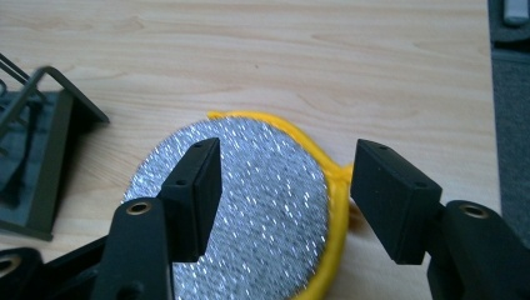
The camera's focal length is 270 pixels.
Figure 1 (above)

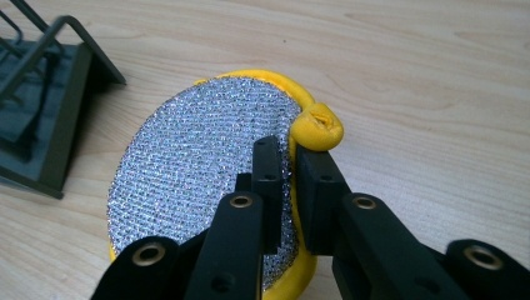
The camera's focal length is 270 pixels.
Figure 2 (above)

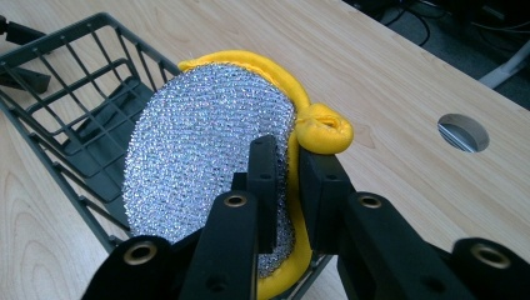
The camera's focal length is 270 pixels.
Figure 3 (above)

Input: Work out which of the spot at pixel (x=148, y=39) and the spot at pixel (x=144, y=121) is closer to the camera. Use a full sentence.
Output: Of the spot at pixel (x=148, y=39) and the spot at pixel (x=144, y=121), the lower depth value goes to the spot at pixel (x=144, y=121).
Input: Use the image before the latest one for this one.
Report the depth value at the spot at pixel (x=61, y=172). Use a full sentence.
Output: The image puts the spot at pixel (x=61, y=172) at a depth of 0.166 meters.
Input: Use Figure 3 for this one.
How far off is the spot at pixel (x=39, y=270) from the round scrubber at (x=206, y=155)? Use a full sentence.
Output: A straight line from the round scrubber at (x=206, y=155) to the spot at pixel (x=39, y=270) would be 0.196 meters long.
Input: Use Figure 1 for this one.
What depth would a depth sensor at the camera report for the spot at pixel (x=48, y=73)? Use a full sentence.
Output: The estimated depth of the spot at pixel (x=48, y=73) from the camera is 0.161 meters.
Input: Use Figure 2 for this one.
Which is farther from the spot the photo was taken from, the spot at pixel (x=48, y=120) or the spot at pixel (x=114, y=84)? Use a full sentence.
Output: Of the spot at pixel (x=48, y=120) and the spot at pixel (x=114, y=84), the camera is farther from the spot at pixel (x=114, y=84).
